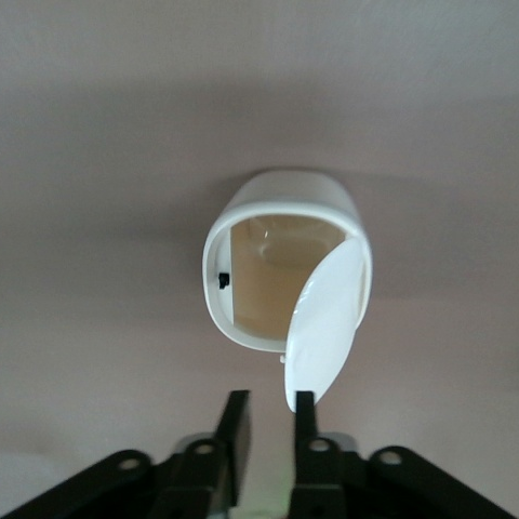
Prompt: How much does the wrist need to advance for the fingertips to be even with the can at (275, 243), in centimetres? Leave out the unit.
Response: 29.8

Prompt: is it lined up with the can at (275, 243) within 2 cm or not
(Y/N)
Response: N

